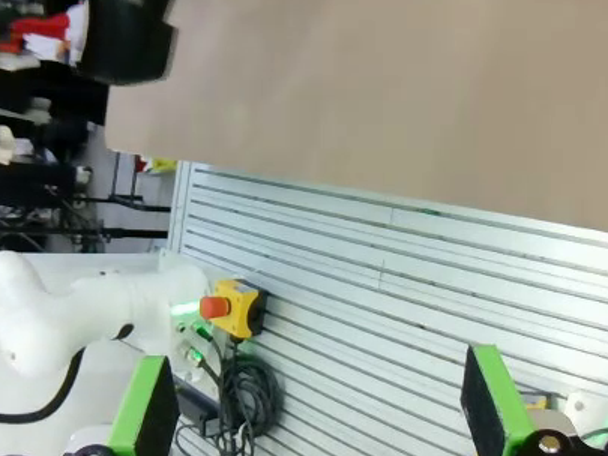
(1) How much distance separates the camera from the spot at pixel (x=350, y=357)? (Unit: inches)
Solution: 30.9 inches
(2) How much distance separates the camera from the spot at pixel (x=335, y=63)? (Unit: inches)
Solution: 24.8 inches
(3) How much distance separates the camera from the spot at pixel (x=607, y=18)? (Unit: inches)
Solution: 16.3 inches
